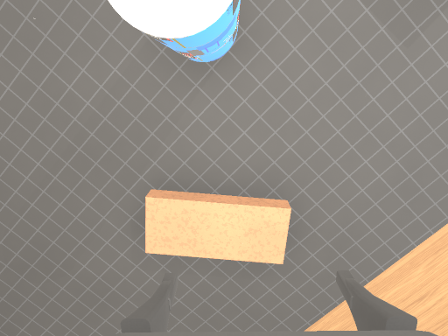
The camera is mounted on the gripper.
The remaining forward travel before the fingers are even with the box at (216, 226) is 4 in.
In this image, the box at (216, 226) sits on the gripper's left.
